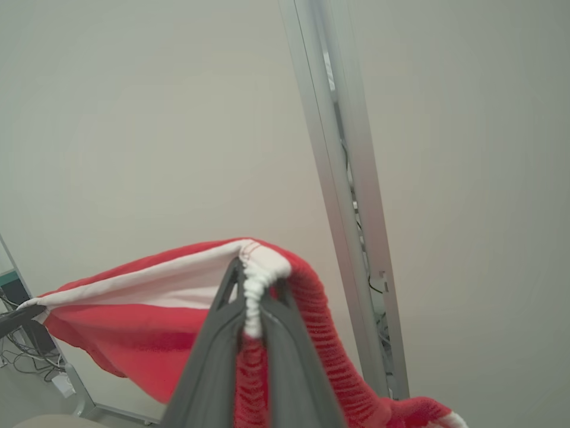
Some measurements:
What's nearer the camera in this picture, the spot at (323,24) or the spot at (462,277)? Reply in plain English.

The nearer one is the spot at (323,24).

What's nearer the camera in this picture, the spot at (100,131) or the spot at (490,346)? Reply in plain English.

The nearer one is the spot at (490,346).

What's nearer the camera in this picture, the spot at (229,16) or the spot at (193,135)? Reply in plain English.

The nearer one is the spot at (229,16).

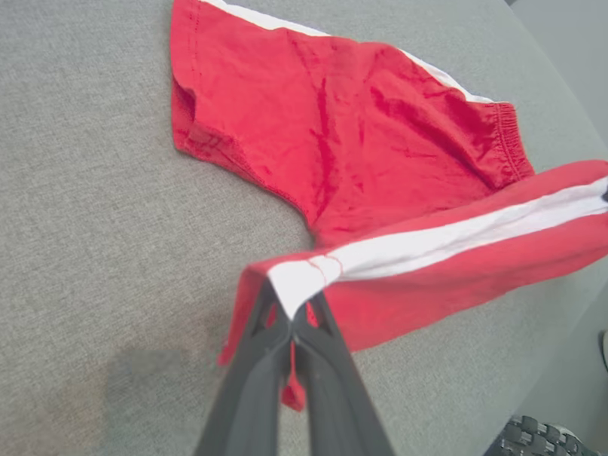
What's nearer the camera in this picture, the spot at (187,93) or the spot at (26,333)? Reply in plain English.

The nearer one is the spot at (26,333).

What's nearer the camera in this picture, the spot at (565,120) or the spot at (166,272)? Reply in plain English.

The nearer one is the spot at (166,272).

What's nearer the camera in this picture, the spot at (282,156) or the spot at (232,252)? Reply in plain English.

The nearer one is the spot at (232,252).

